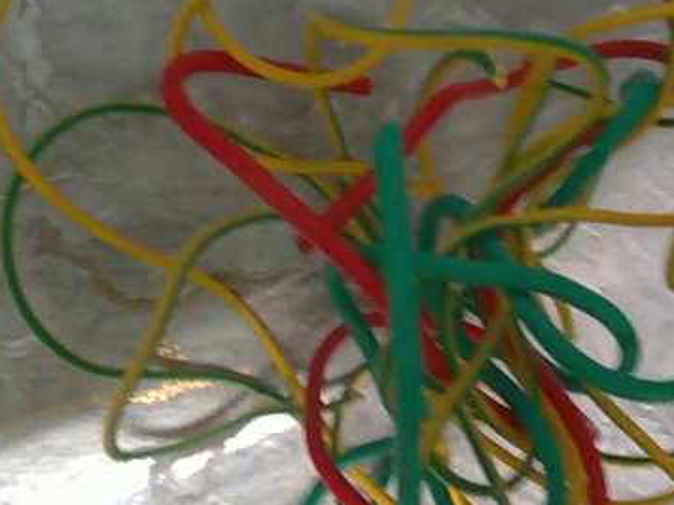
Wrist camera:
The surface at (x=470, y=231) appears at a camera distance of 99mm.
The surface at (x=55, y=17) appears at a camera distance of 109mm.
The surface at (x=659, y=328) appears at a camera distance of 161mm.
